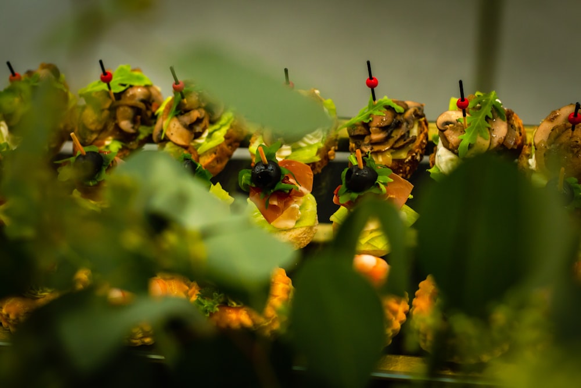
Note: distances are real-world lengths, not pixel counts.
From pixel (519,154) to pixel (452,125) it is 4.7cm.
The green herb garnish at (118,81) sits 62.0cm from the camera.
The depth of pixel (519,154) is 56.5cm.
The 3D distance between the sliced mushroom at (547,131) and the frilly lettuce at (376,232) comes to 11.9cm.
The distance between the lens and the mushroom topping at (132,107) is 61.9cm.
